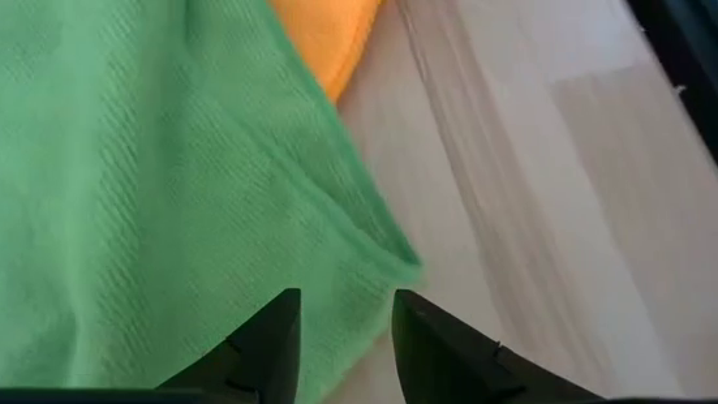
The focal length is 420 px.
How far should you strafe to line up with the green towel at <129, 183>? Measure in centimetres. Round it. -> left by 6 centimetres
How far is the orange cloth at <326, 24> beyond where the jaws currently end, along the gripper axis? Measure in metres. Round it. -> 0.07 metres
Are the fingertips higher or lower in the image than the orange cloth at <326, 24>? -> lower
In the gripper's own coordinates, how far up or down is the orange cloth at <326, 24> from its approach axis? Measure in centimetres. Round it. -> up by 8 centimetres
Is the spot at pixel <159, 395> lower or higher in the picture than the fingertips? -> lower
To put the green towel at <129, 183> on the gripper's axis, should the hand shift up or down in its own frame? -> up
